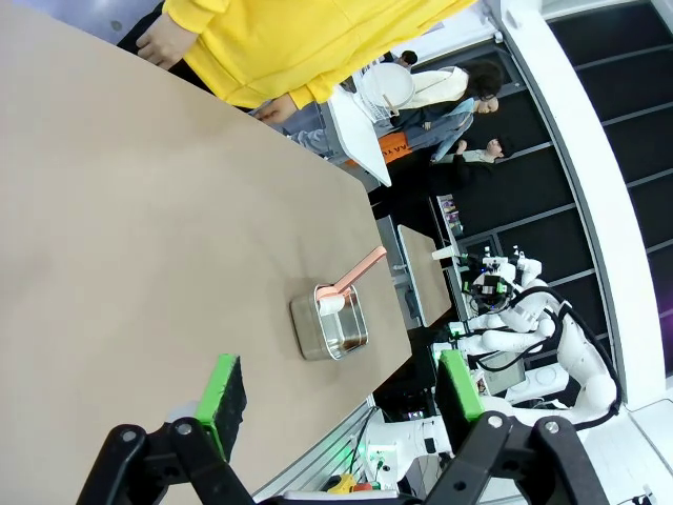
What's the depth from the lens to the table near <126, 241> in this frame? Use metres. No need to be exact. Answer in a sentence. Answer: The distance between the lens and the table near <126, 241> is 0.36 metres.
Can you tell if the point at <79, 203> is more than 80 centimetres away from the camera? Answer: no
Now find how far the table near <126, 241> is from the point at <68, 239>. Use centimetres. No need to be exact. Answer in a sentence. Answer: In the real scene, the point at <68, 239> and the table near <126, 241> are separated by 7 centimetres, point to point.
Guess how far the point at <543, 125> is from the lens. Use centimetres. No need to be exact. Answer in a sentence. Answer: Along the camera's viewing axis, the point at <543, 125> is 376 centimetres out.
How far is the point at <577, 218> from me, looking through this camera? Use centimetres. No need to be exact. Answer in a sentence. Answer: From the lens, the point at <577, 218> is about 371 centimetres away.
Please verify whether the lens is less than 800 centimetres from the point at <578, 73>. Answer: yes
